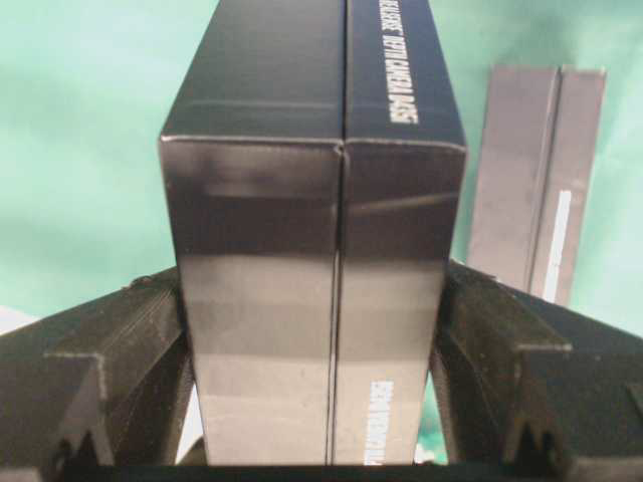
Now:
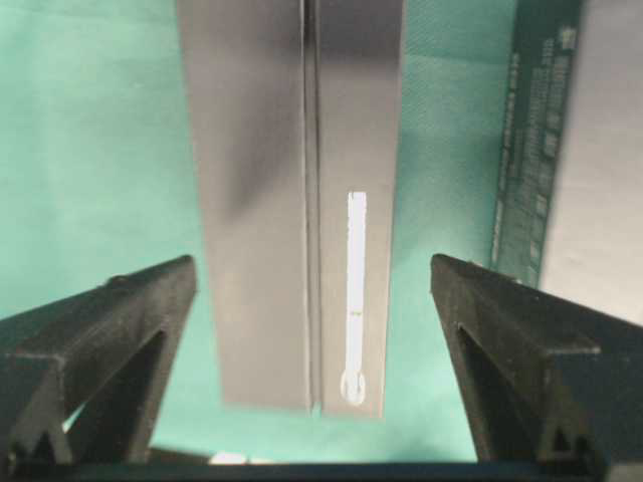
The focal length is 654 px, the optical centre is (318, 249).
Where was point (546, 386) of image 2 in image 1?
on the gripper
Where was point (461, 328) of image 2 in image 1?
on the gripper
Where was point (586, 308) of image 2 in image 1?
on the gripper
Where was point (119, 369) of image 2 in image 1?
on the gripper
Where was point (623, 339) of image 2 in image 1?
on the gripper
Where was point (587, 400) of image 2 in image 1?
on the gripper
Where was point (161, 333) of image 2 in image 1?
on the gripper
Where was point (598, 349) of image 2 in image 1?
on the gripper
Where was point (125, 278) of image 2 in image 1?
on the gripper
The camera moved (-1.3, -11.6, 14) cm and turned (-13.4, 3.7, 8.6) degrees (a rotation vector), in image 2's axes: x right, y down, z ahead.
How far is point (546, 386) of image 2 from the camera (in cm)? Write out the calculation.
Match in image 1: it moves with the camera, so can't triangulate
Depth by eye ≈ 9.7 cm
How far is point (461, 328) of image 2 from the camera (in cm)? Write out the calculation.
Match in image 1: it moves with the camera, so can't triangulate
Depth by eye ≈ 13.6 cm
